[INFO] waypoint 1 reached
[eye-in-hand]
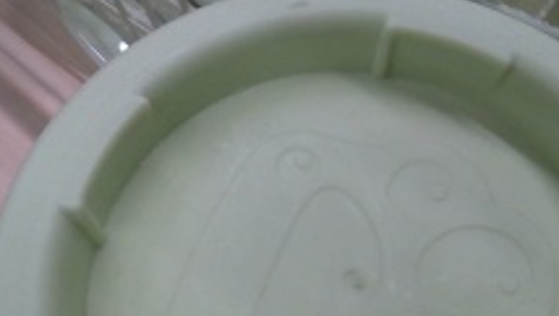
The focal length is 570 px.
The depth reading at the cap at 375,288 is 7 centimeters.
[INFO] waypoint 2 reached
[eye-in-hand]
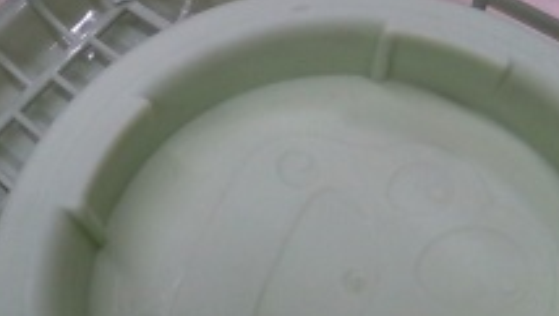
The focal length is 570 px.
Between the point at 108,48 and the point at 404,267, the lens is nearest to the point at 404,267.
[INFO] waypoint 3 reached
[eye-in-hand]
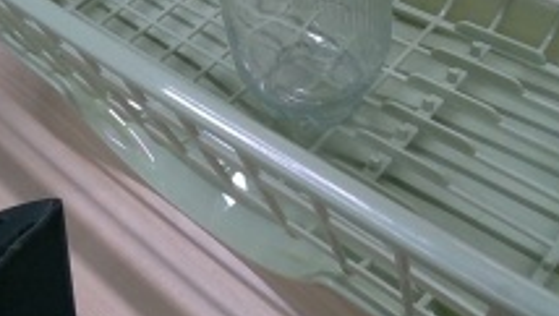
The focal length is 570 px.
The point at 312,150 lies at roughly 30 centimeters from the camera.
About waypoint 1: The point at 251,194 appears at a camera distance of 8 centimeters.
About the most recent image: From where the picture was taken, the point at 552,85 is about 30 centimeters away.
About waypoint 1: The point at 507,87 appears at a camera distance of 9 centimeters.
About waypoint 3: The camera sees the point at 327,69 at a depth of 25 centimeters.
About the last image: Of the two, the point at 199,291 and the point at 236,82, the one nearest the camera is the point at 199,291.
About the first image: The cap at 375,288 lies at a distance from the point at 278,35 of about 4 centimeters.
